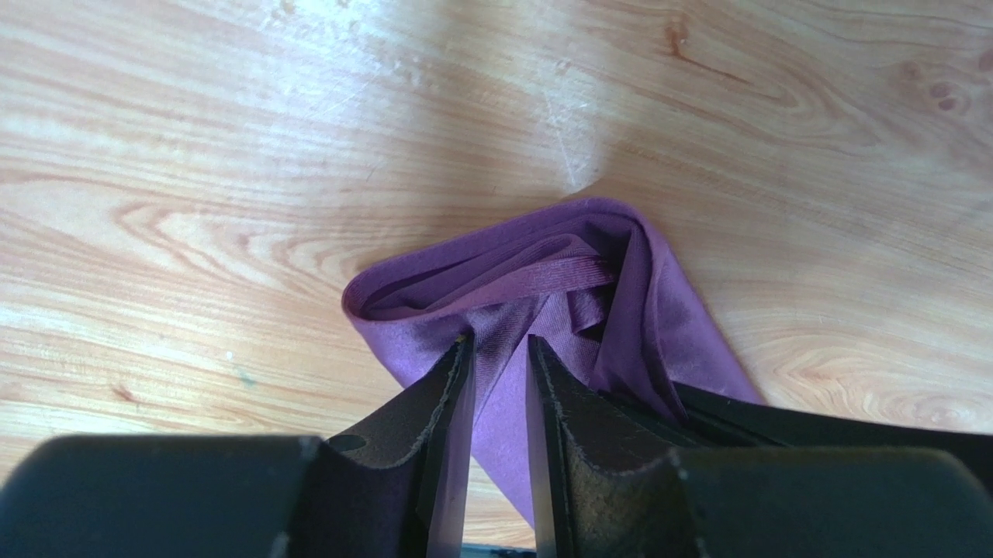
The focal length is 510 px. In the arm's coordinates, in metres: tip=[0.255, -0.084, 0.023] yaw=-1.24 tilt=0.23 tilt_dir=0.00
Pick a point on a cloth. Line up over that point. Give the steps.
Cloth: pixel (567, 276)
Going straight down, the gripper lands at: (500, 338)
Error right in the image ≈ 0.017 m
Error up in the image ≈ 0.025 m
Image right, in the arm's axes = (cos(yaw), sin(yaw)) = (cos(-1.24), sin(-1.24)) = (0.325, -0.946)
Image up, in the arm's axes = (-sin(yaw), cos(yaw)) = (0.946, 0.325)
Move = error right × image right + error up × image up = 0.017 × (0.325, -0.946) + 0.025 × (0.946, 0.325) = (0.029, -0.008) m
Goal = tip + move = (0.255, -0.084) + (0.029, -0.008) = (0.284, -0.092) m
Length of the move = √(0.029² + (-0.008)²) = 0.030 m
Lined up before moving (within 0.02 m)? 0.030 ≥ 0.02, so no
